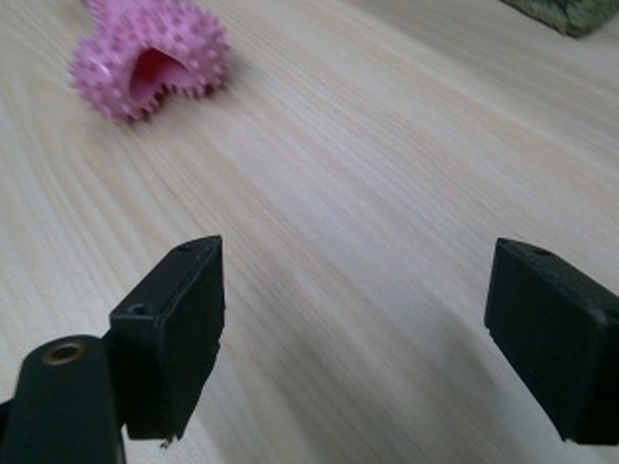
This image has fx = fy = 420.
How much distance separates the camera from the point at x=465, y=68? 16.2 cm.
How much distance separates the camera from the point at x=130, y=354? 6.5 cm.
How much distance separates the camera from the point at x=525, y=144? 14.3 cm.
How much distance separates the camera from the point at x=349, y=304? 12.4 cm.
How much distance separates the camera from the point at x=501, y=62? 16.2 cm.
